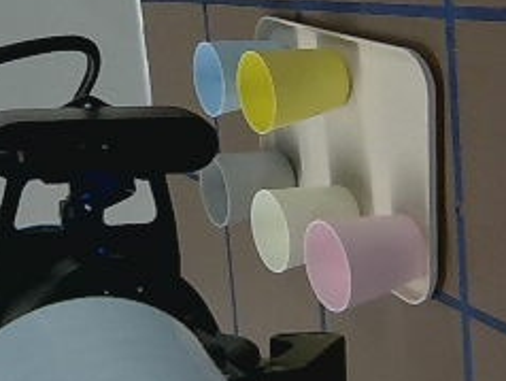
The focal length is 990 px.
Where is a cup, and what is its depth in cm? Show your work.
Location: (358, 260)
Edge pixels: (307, 273), (424, 234)
Span in pixels = √((424 - 307)² + (273 - 234)²) = 123 px
Physical span ≈ 10.6 cm
Depth = focal length · physical span / span in pixels = 990 · 10.6 / 123 = 85.3 cm
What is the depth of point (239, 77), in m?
0.941
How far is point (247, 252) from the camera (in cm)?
119.1
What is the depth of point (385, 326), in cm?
91.8
